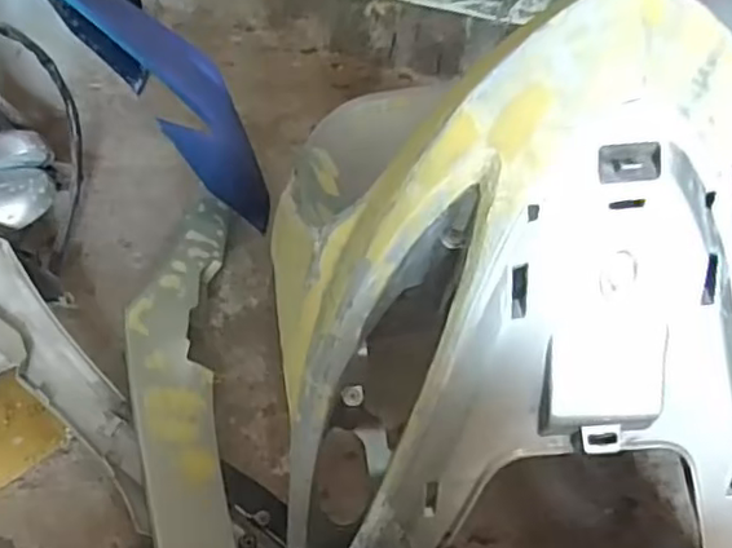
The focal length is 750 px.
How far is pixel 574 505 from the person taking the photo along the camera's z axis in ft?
2.567

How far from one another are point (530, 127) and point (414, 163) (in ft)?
0.231

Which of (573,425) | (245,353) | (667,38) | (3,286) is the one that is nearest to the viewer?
(667,38)

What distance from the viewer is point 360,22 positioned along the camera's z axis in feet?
4.467

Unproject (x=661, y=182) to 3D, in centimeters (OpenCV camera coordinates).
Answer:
(16.0, -4.9, 46.6)

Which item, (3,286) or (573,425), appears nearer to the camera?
(573,425)

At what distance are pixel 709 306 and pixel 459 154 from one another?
174mm

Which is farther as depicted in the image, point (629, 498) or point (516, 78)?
point (629, 498)

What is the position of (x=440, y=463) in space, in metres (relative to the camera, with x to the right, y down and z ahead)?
(0.046, 0.126, 0.509)

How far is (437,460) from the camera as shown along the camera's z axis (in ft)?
1.667

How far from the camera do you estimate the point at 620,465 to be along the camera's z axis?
824 millimetres

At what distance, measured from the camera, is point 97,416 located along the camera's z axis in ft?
2.368

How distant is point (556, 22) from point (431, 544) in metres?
0.342

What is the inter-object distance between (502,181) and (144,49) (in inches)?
22.27

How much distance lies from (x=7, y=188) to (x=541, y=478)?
0.669 meters

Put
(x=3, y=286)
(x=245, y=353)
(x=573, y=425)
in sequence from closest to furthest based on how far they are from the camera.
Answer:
(x=573, y=425), (x=3, y=286), (x=245, y=353)

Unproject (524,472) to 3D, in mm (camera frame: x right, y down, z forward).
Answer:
(153, 203, 793)

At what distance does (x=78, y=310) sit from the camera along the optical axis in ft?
2.925

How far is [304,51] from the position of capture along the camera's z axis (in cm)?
140.7

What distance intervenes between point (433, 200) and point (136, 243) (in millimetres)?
651

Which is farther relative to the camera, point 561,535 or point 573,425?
point 561,535

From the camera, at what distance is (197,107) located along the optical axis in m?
0.893

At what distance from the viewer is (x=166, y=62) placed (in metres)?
0.882
